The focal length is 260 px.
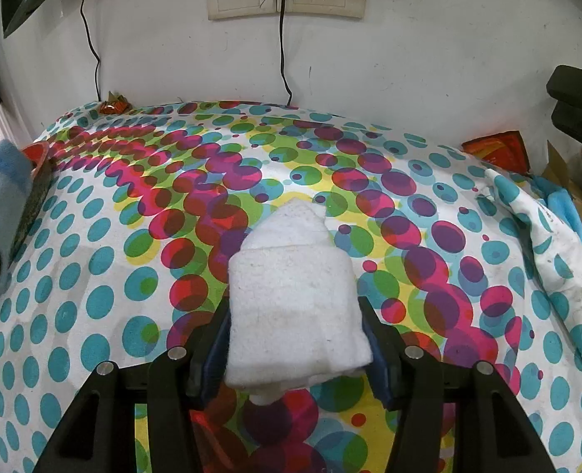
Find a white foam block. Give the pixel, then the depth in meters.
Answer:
[293,301], 0.084 meters

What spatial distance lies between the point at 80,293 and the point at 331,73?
297mm

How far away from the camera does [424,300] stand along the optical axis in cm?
12.6

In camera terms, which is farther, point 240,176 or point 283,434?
point 240,176

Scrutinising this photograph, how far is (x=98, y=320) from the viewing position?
4.64 inches

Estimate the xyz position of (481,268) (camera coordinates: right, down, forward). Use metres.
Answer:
(0.128, 0.021, 0.137)

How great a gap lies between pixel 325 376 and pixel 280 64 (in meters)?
0.285

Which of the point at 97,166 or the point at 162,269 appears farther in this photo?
the point at 97,166

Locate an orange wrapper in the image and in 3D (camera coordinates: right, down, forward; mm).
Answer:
(114, 106), at (-298, -220, 314)

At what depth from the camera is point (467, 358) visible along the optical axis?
0.101 meters

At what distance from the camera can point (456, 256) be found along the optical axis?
0.144 metres

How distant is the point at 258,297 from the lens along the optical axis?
0.086m

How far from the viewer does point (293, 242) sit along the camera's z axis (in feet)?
0.321

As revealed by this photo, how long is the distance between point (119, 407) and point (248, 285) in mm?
62

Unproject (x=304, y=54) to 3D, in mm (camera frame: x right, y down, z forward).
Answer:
(14, -190, 218)

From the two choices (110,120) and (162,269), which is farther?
(110,120)

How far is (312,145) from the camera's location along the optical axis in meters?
0.221

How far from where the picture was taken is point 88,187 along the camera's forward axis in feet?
0.652

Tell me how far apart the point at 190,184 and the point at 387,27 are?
9.11 inches
